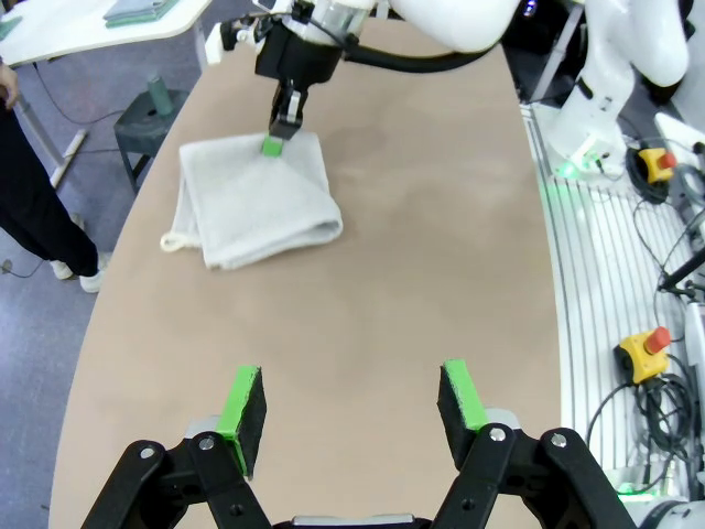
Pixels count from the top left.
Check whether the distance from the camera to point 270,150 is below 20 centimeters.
No.
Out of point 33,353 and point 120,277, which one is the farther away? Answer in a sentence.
It would be point 33,353.
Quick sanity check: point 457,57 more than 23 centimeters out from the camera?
Yes.
